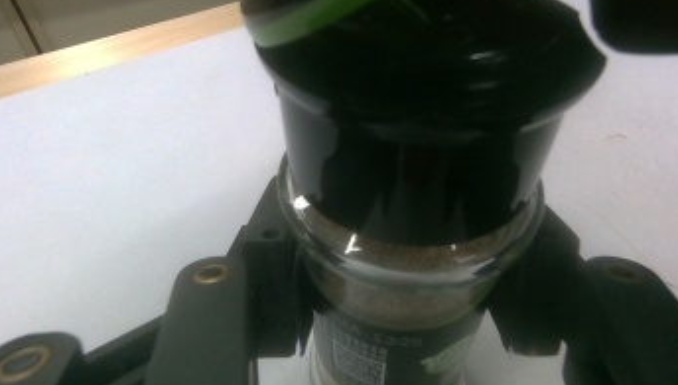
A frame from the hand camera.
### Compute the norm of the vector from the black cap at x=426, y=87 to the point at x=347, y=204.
20 mm

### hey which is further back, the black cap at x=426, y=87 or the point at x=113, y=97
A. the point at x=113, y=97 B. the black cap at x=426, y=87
A

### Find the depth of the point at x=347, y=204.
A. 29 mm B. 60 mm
B

